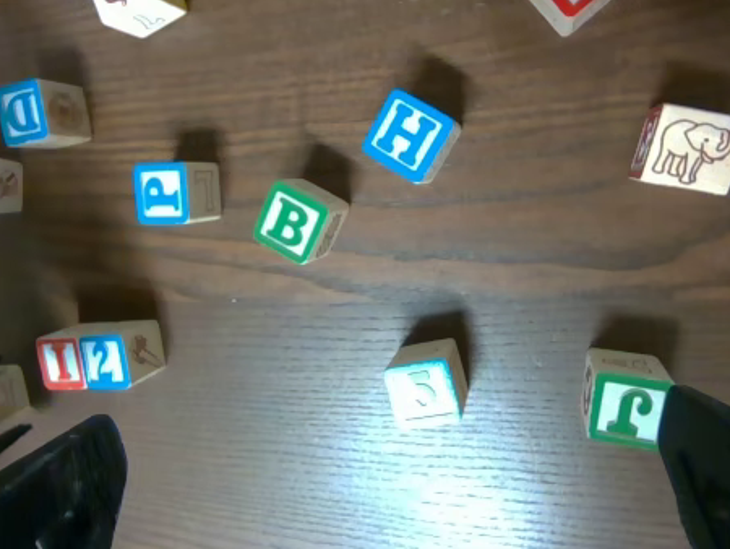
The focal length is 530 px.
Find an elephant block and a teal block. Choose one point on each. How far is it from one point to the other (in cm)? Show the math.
Elephant block: pixel (693, 148), depth ≈ 19.2 cm
Teal block: pixel (427, 389), depth ≈ 23.4 cm
Difference in the image plane ≈ 13.6 cm
Depth difference = 23.4 − 19.2 = 4.2 cm
Total distance = √(difference in the image plane² + depth difference²) = √(13.6² + 4.2²) = 14.2 cm
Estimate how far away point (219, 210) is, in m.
0.28
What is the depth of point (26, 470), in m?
0.07
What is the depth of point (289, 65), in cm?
26.1
